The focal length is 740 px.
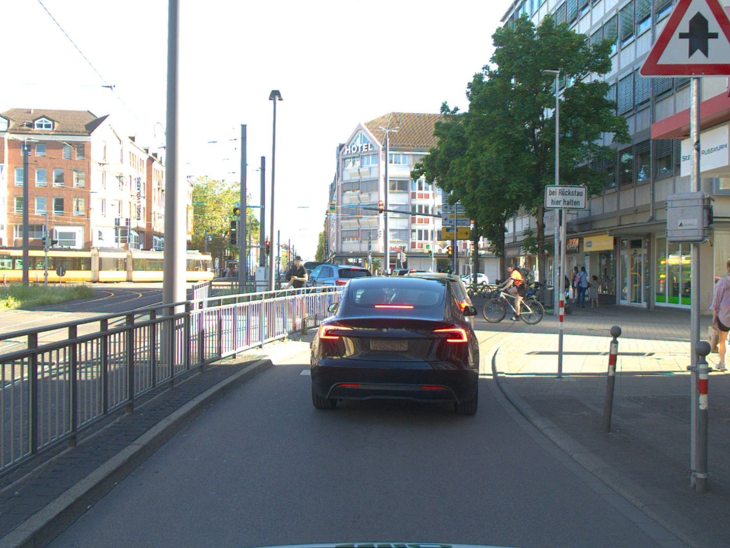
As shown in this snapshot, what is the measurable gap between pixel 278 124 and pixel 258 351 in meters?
4.36

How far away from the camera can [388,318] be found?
293 inches

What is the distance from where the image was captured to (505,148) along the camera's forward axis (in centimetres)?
2959

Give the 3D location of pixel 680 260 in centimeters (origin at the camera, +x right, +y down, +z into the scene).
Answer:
(1207, -50, 2835)

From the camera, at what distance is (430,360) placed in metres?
7.29

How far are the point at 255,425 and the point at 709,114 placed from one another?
6.67 metres

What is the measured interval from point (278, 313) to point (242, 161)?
1451 cm

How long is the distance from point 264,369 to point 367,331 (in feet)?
12.7

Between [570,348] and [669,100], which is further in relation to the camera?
[669,100]

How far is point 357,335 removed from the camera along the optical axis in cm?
751

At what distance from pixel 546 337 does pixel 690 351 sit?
331 centimetres

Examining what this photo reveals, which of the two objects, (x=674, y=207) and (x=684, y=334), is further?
(x=674, y=207)

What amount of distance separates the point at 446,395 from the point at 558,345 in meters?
8.44

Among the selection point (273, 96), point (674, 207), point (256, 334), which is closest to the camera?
point (256, 334)

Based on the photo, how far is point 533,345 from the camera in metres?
15.3

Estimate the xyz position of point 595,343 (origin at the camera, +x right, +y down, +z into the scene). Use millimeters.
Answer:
(4889, 1408, 15704)

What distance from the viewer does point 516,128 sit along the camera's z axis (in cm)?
2875

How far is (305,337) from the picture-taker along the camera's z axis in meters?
14.7

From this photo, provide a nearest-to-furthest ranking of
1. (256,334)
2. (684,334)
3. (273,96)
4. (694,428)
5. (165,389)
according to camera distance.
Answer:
(694,428), (165,389), (256,334), (273,96), (684,334)

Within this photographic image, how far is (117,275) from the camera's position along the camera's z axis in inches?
2914

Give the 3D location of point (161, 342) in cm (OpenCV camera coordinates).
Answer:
(-223, 71, 804)

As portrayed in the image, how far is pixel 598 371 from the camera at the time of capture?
11.2 m

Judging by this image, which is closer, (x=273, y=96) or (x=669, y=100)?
(x=273, y=96)
